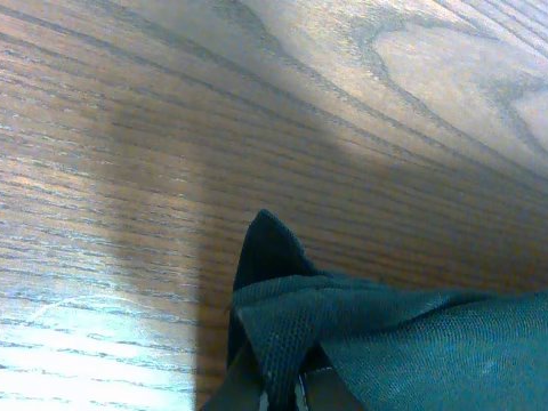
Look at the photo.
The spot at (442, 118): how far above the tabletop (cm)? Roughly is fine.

Its height is 0 centimeters.

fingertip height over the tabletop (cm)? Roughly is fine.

The drop is 9 centimeters.

